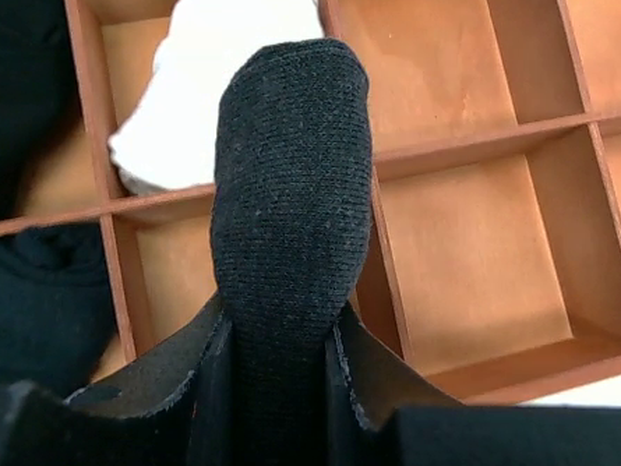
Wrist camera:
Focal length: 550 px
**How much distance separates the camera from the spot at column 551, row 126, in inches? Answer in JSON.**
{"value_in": 7.4}

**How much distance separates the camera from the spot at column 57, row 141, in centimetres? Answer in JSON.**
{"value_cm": 20.8}

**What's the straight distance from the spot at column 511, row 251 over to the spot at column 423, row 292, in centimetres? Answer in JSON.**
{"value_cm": 4.2}

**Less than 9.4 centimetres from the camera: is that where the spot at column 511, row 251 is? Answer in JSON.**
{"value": false}

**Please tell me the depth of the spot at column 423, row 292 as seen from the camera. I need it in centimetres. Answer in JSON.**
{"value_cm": 22.3}

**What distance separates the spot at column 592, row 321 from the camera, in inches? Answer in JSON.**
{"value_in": 8.4}

